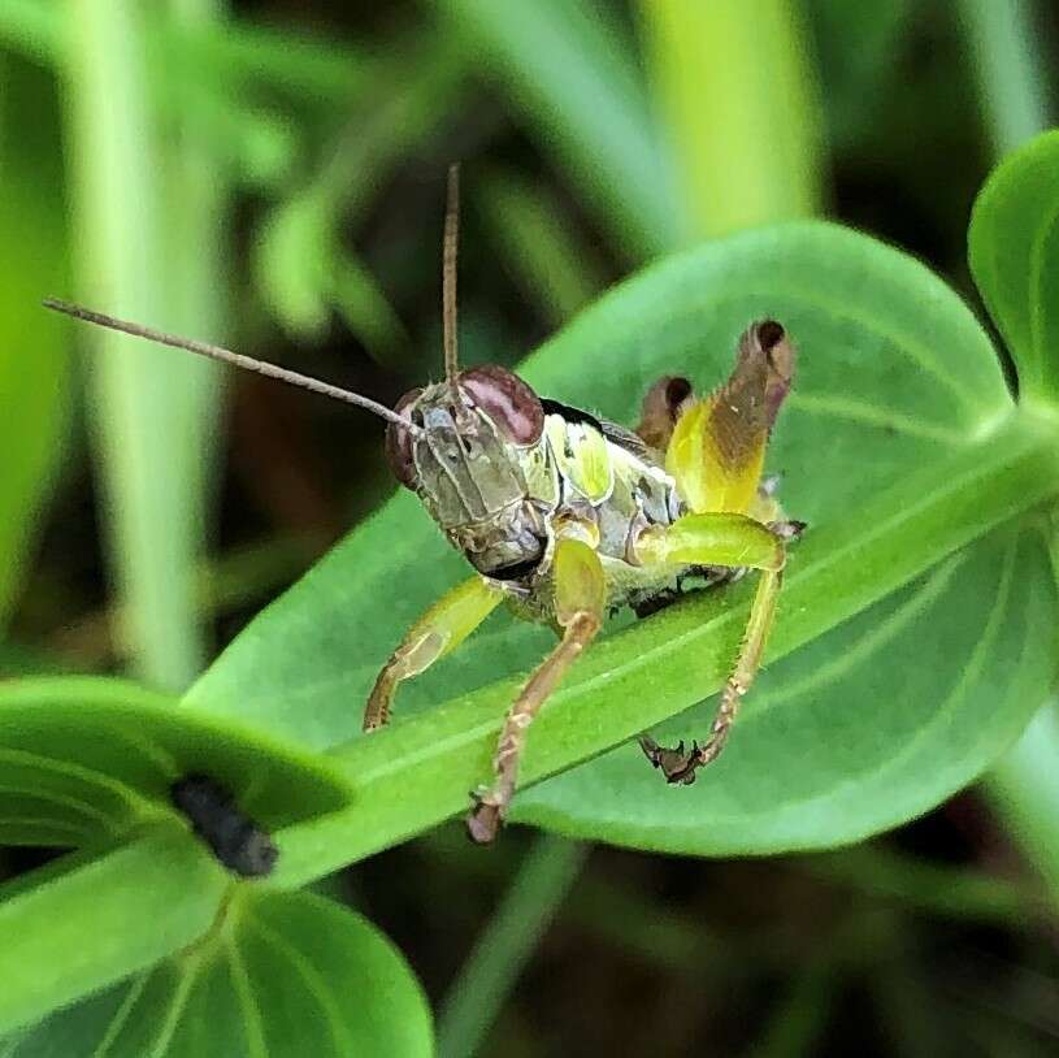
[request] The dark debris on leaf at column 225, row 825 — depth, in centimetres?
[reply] 4.5 centimetres
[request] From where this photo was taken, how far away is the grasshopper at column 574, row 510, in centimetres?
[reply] 5.6 centimetres
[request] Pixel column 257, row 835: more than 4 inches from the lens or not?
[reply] nope
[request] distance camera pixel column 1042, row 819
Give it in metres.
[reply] 0.069 metres
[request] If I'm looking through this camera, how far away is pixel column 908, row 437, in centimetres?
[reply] 5.8 centimetres
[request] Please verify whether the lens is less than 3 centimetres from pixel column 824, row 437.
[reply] nope
